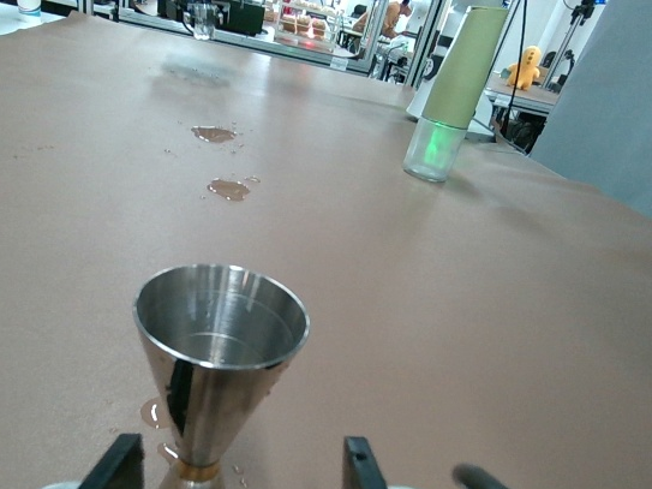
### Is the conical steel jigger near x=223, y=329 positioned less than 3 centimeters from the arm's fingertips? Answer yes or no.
no

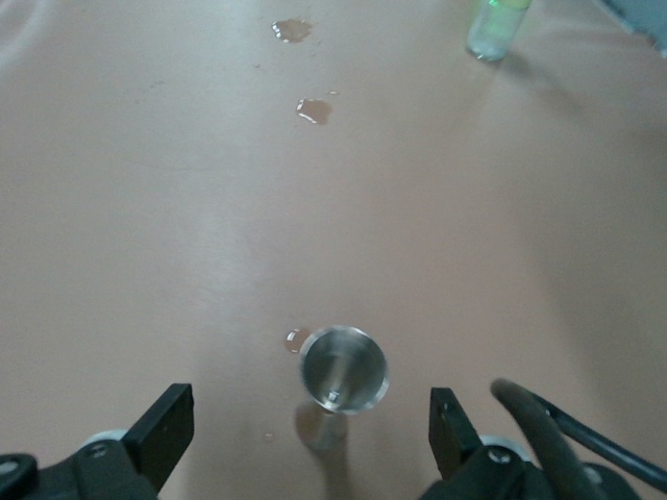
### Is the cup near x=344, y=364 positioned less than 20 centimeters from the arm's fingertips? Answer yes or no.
yes

